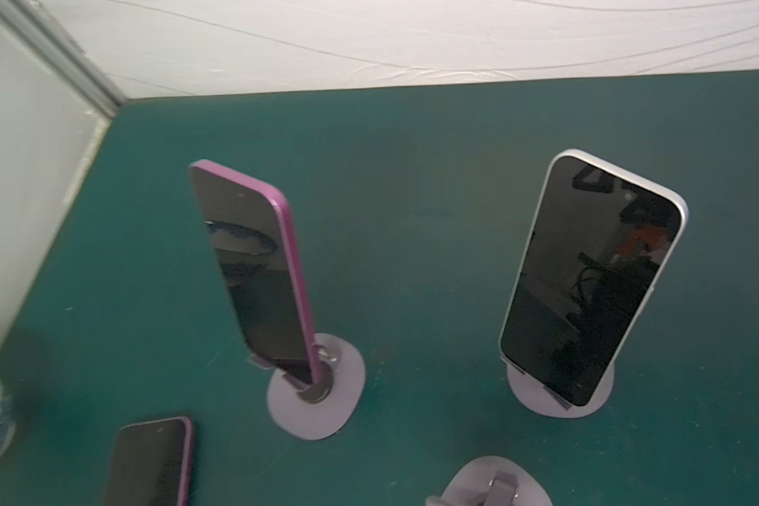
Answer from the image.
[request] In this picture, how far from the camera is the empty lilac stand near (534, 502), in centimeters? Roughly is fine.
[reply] 33 cm, roughly.
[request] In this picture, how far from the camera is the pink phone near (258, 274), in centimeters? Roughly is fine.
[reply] 27 cm, roughly.
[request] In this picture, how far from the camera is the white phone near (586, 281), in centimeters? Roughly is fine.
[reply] 25 cm, roughly.
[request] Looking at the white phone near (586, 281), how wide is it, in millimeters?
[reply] Best guess: 68 mm.
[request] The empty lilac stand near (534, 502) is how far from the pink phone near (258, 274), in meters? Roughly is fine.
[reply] They're about 0.24 m apart.
